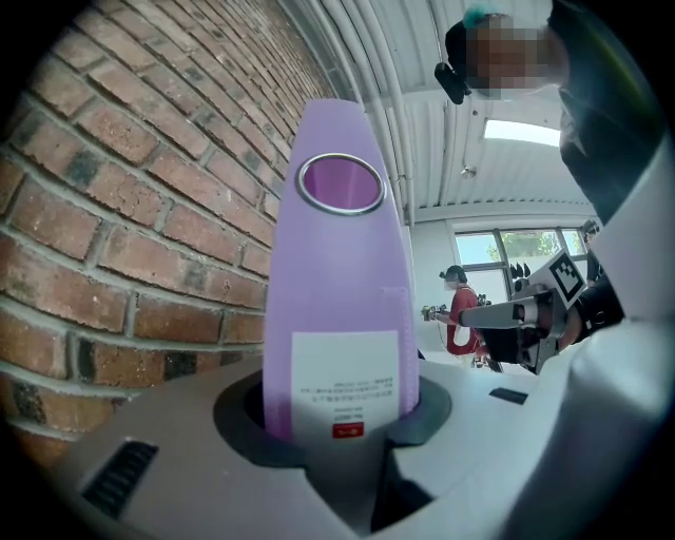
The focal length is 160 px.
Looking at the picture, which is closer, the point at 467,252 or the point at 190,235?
the point at 190,235

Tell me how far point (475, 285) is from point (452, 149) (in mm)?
2087

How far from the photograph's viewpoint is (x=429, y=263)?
7.367 ft

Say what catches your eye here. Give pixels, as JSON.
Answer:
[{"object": "white label", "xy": [343, 385]}]

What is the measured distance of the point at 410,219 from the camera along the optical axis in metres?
2.235

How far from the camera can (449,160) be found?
5.072 feet

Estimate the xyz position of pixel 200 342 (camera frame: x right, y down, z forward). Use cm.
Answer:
(-17.5, 9.4, 15.9)

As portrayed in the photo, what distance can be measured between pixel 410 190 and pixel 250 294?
6.706 feet

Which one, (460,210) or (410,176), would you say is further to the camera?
(460,210)

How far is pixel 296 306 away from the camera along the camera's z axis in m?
0.062

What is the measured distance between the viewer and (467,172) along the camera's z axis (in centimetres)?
127.2

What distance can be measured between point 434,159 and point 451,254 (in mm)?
1418

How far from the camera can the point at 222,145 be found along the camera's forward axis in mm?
187

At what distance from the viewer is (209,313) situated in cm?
17.7

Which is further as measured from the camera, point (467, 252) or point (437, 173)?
point (467, 252)

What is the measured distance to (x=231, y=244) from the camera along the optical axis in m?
0.218

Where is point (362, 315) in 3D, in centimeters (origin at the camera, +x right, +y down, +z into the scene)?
(1.1, 1.9, 6.3)
